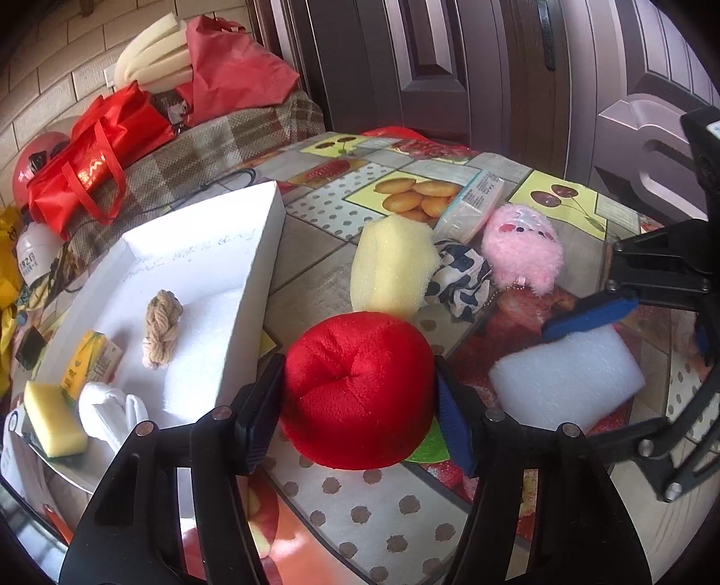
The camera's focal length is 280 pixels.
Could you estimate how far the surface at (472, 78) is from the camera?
45.8 centimeters.
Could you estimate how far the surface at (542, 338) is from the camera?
13.8 centimeters.
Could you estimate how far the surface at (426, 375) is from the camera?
9.7 centimeters.
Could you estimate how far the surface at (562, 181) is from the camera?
27.5 centimeters.
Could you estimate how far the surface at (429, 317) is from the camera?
16.8 centimeters.
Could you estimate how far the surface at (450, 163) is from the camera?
33.6 centimeters.
